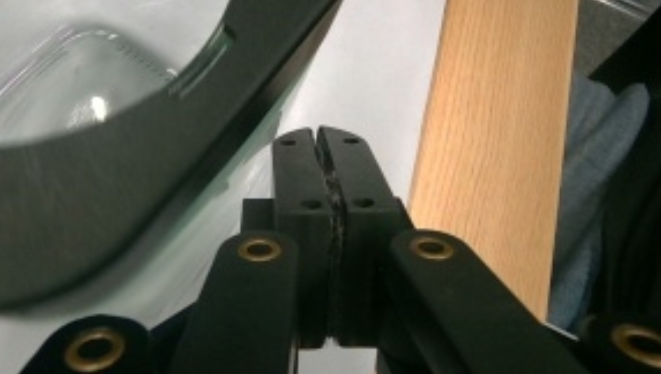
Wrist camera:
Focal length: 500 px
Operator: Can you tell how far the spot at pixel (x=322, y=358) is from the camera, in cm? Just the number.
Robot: 13.9
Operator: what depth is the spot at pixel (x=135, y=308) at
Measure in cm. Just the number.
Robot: 12.3
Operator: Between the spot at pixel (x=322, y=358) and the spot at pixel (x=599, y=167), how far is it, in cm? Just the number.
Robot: 19.5
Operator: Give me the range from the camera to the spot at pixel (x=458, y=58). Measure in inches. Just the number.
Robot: 7.3
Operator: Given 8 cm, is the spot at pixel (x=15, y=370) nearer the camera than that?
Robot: nope
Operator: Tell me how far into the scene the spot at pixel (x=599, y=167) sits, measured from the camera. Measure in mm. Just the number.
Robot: 266
